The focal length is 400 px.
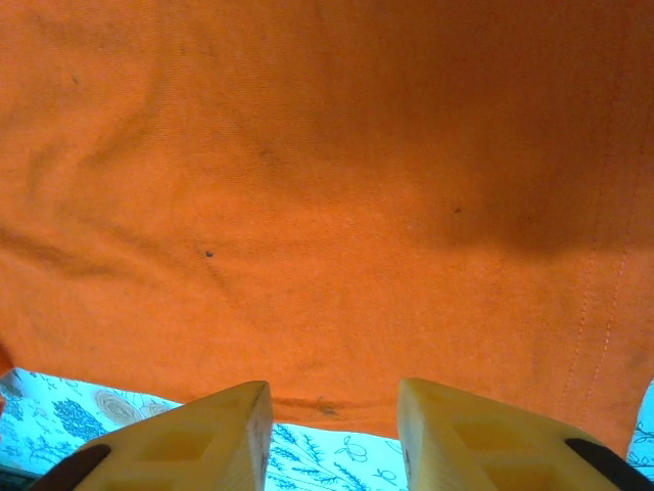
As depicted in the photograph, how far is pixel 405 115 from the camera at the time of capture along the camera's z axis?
0.338ft

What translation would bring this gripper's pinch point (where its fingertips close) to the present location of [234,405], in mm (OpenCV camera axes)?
(-20, -5, -17)

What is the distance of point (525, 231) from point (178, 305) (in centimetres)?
13.9

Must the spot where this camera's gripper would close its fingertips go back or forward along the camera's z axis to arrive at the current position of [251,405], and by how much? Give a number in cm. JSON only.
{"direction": "back", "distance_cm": 1.7}

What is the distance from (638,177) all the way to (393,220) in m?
0.061

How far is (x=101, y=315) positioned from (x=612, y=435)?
219 millimetres

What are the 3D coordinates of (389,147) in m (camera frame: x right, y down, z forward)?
(0.016, -0.027, 0.109)

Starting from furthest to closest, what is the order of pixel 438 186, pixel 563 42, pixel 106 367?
pixel 106 367, pixel 438 186, pixel 563 42

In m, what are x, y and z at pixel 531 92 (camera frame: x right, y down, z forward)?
(0.047, -0.035, 0.092)

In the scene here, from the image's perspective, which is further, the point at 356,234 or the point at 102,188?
the point at 102,188

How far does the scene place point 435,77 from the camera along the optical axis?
0.097 metres

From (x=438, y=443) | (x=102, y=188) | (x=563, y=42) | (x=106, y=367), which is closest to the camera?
(x=438, y=443)

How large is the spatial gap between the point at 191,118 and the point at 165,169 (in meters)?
0.024

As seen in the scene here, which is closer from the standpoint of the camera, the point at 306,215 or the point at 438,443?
the point at 438,443

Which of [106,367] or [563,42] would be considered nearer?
[563,42]

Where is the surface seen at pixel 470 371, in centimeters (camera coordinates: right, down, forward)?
(4.9, 4.4, 13.9)

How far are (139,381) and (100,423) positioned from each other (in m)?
0.092

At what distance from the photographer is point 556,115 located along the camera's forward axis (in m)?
0.092

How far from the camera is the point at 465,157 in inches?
4.09

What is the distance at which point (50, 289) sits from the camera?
19.9 cm

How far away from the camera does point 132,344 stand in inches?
7.95

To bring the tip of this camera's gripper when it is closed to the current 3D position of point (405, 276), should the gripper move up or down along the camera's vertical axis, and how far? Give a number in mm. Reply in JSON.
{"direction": "up", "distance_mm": 25}

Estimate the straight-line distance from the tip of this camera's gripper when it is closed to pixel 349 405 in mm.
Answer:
84

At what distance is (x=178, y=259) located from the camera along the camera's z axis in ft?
0.518

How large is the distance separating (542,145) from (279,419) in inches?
6.33

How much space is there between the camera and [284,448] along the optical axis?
20.8 cm

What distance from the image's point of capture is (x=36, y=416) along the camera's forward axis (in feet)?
1.013
